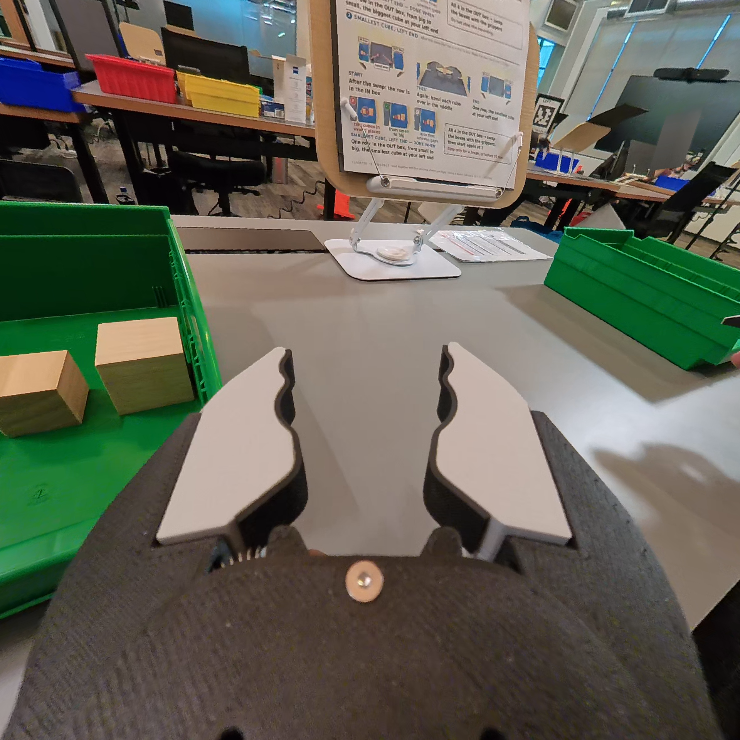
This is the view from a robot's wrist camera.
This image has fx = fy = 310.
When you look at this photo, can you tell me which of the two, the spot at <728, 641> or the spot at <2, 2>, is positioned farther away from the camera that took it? spot at <2, 2>
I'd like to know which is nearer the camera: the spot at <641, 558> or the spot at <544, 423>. spot at <641, 558>
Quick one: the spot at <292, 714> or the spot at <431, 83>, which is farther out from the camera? spot at <431, 83>
